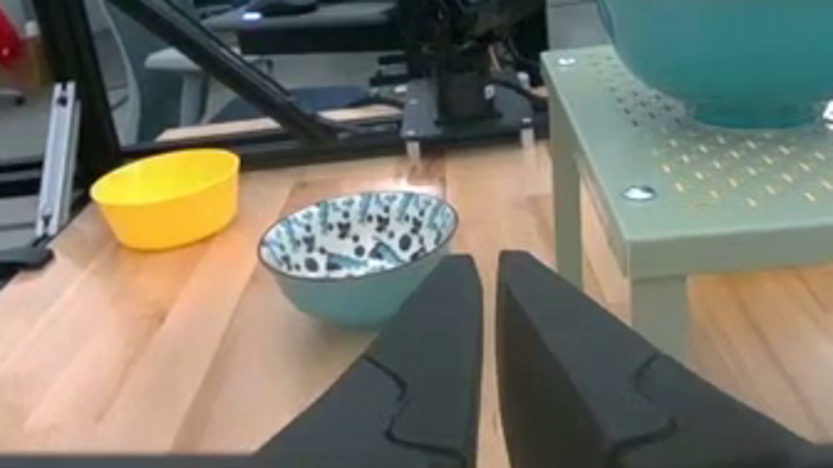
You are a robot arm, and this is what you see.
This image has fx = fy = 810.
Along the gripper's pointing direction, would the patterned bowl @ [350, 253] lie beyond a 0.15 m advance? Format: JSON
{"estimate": true}
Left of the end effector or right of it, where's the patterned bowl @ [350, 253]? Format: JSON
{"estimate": "left"}
